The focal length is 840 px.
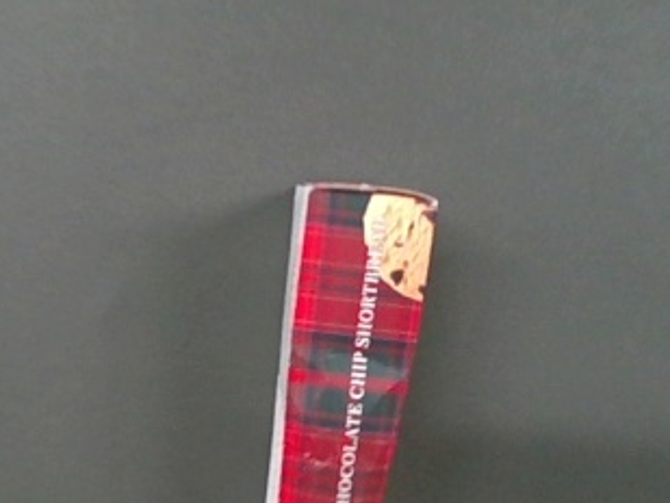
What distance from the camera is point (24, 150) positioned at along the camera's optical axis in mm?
324

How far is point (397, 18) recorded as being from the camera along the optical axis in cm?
34.1

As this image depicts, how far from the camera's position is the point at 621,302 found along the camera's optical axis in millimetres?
361

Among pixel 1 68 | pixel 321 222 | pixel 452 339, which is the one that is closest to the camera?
pixel 321 222

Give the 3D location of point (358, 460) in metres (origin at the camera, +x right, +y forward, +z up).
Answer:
(0.007, 0.260, -0.065)

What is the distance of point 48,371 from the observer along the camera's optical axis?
13.02 inches

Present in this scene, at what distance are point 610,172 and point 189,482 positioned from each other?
0.212m

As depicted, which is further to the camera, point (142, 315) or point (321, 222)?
point (142, 315)

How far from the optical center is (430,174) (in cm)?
34.7

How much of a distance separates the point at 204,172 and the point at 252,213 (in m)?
0.025

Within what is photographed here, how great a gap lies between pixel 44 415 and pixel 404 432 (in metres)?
0.150

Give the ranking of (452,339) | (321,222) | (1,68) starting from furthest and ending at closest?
1. (452,339)
2. (1,68)
3. (321,222)

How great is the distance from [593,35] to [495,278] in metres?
0.100

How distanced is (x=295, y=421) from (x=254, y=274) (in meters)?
0.094

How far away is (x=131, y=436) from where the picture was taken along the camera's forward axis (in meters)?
0.337

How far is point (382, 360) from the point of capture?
0.262 meters

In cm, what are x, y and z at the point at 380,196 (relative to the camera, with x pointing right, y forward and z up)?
(1.3, 26.1, 1.6)

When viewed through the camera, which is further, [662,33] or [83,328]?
[662,33]

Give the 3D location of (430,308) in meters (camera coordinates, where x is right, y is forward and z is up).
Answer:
(0.038, 0.350, -0.024)

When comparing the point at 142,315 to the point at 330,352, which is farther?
the point at 142,315

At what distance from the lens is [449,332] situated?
35.2 cm

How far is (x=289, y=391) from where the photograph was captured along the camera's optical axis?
26.0 cm

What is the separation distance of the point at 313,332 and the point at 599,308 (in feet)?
0.499
